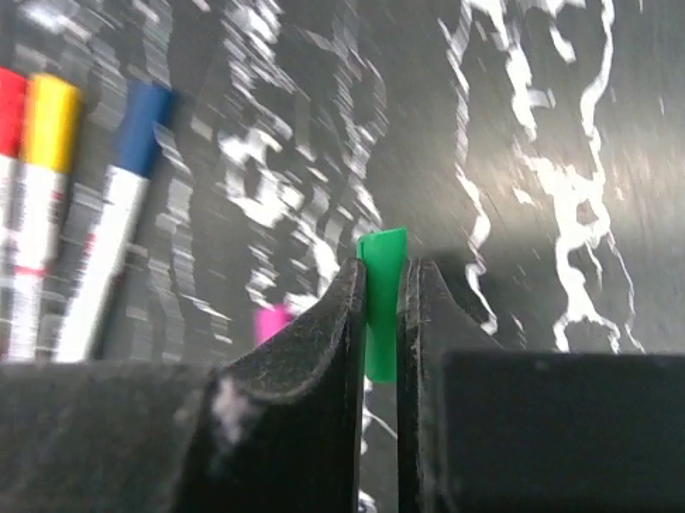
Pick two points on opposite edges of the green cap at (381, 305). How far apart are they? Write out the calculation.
Real size ≈ 4.1 cm
Edge pixels: (381, 231), (381, 382)
Apparent size = 382 - 231 = 151 px
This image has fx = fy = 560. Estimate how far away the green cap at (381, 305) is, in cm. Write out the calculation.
Depth = focal length · real size / apparent size = 560 · 4.1 / 151 = 15.2 cm
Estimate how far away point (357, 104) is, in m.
0.237
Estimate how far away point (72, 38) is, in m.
0.267
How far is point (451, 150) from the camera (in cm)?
22.9
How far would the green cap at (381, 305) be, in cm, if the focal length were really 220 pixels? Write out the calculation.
Depth = focal length · real size / apparent size = 220 · 4.1 / 151 = 6.0 cm
